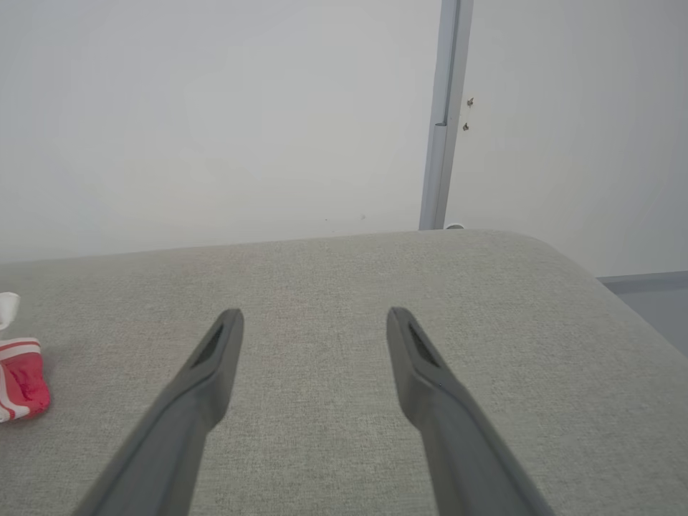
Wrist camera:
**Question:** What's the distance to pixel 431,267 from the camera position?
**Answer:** I'd estimate 0.390 meters.

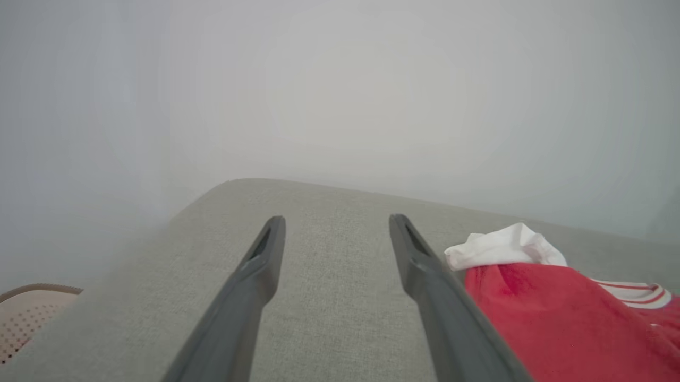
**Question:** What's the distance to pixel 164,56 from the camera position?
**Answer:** I'd estimate 0.513 meters.

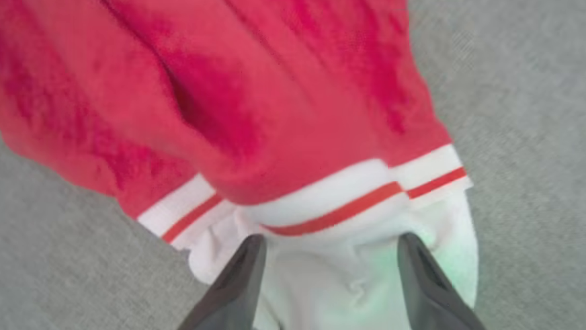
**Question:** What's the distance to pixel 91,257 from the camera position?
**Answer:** I'd estimate 0.129 meters.

